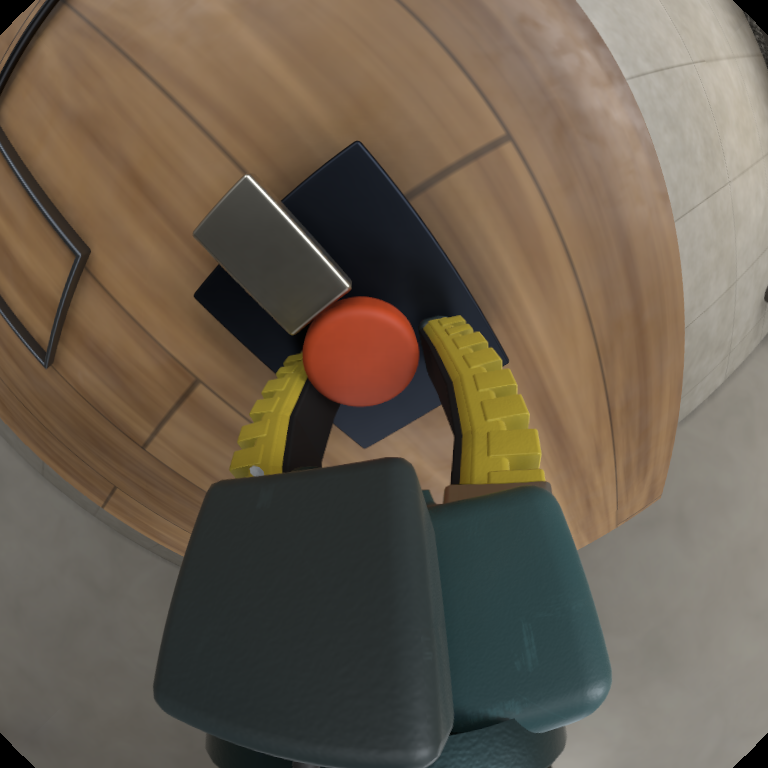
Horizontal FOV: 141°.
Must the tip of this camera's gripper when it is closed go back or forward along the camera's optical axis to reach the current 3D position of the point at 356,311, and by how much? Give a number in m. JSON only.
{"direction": "back", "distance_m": 0.040}

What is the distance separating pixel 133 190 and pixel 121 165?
0.02 meters

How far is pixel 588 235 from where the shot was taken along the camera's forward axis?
0.15 metres

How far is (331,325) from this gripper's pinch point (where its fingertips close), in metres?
0.04

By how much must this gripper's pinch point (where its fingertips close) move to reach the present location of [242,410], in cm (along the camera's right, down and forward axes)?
(-9.8, 2.8, 6.4)

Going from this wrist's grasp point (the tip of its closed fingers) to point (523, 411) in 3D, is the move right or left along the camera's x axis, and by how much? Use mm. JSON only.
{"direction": "right", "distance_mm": 39}

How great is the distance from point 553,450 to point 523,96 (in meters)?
0.28

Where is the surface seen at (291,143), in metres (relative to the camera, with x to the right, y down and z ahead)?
(-0.045, -0.116, 0.115)

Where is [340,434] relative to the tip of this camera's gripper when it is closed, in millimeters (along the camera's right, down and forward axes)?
(-29, 46, 83)

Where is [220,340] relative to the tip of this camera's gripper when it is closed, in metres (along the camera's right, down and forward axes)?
(-0.098, -0.018, 0.031)

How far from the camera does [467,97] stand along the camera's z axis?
104 mm

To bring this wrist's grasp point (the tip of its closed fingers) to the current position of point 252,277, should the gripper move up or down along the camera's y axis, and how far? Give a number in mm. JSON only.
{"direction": "up", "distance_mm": 27}

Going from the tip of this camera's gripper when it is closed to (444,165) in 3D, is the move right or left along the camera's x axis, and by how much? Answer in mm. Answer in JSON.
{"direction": "right", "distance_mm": 32}

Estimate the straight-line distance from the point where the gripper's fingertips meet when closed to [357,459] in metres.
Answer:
0.12

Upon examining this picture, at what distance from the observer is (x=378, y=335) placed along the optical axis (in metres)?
0.11

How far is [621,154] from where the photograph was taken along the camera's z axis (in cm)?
11.4

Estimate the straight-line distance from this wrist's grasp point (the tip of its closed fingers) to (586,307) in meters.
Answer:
0.15

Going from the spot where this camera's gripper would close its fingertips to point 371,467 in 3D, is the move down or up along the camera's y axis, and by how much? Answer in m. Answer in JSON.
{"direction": "down", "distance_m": 0.019}

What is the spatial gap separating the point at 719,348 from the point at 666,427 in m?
2.00

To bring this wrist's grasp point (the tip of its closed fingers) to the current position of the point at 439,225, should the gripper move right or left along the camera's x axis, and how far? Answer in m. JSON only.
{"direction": "right", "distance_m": 0.031}
